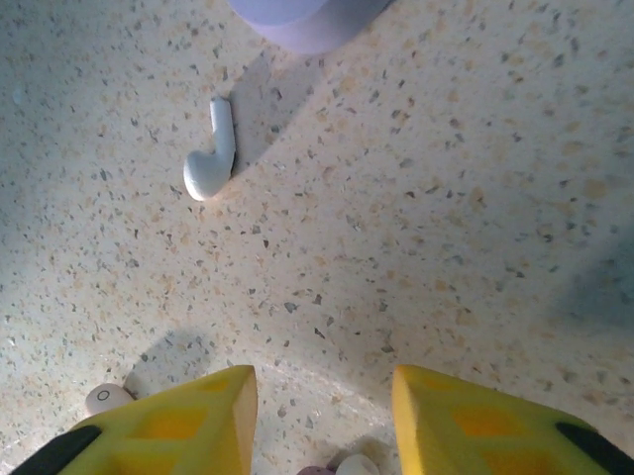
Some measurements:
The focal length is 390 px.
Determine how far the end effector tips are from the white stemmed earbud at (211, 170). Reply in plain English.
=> The separation between the fingertips and the white stemmed earbud at (211, 170) measures 0.071 m.
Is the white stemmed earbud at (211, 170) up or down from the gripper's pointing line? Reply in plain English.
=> In the end effector's frame, the vertical direction toward the white stemmed earbud at (211, 170) is up.
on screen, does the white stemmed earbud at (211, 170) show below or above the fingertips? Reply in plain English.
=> The white stemmed earbud at (211, 170) appears above the fingertips in the picture.
